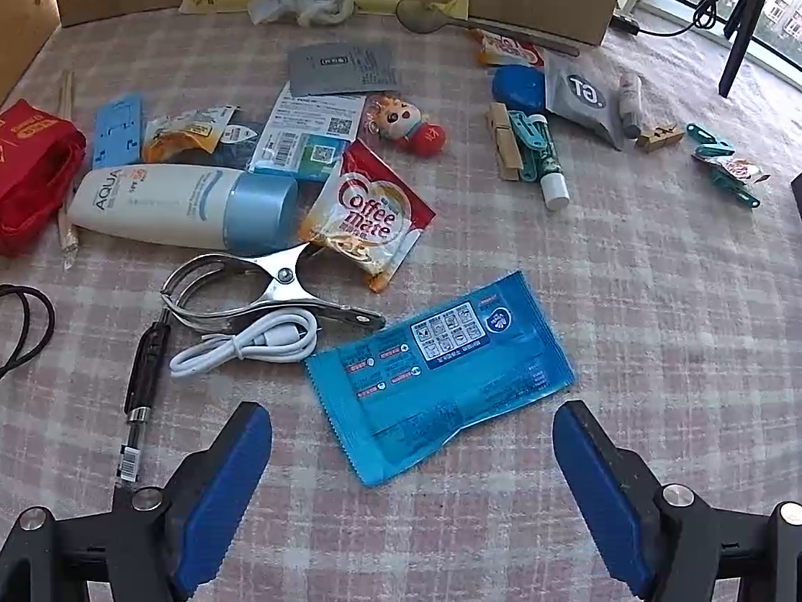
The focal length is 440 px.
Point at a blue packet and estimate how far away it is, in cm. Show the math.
Position in the image: (437, 366)
Edges: (410, 318), (467, 428)
Size in the image = √((467 − 410)² + (428 − 318)²) = 124 px
Actual size ≈ 6.0 cm
Depth = focal length × actual size ÷ size in the image = 440 × 6.0 ÷ 124 = 21.3 cm
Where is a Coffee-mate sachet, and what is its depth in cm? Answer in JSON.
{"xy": [366, 223], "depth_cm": 22.4}
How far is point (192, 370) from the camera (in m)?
0.178
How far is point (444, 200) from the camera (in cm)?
25.3
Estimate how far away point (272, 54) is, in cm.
28.8
